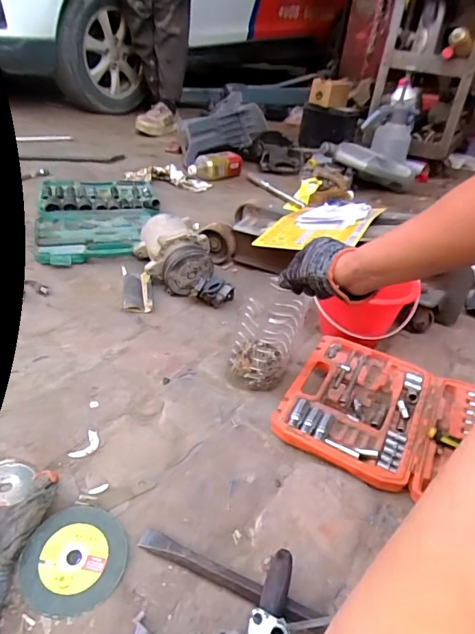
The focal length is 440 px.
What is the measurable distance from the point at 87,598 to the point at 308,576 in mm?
226

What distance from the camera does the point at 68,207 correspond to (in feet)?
3.658

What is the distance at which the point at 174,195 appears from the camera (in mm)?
1316

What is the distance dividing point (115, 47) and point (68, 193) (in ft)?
3.604

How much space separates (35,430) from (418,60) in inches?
67.98

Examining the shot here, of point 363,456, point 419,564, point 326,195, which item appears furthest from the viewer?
point 326,195

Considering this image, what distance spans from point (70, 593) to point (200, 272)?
568 mm

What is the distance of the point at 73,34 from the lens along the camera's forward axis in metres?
1.774

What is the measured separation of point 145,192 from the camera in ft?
4.166

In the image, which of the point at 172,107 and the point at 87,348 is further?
the point at 172,107

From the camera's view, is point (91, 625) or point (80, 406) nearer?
point (91, 625)

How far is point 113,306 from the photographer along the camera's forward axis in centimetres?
83.6

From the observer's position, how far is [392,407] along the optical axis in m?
0.668

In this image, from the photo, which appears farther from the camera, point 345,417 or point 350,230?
point 350,230

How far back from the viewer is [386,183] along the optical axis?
156.1cm

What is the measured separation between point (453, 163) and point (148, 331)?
183.6 centimetres

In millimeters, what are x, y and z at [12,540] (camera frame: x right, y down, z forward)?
(-225, 224, 445)

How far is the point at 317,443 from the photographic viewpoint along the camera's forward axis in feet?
1.952

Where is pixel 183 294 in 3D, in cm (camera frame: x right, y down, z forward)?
(-10.9, -4.5, 88.9)

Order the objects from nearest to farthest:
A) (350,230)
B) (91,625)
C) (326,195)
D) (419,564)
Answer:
1. (419,564)
2. (91,625)
3. (350,230)
4. (326,195)

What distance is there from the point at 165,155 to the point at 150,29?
590mm

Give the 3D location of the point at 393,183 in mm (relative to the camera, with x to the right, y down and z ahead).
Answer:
(550, -468, 1562)

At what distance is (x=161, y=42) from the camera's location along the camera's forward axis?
179.1 cm
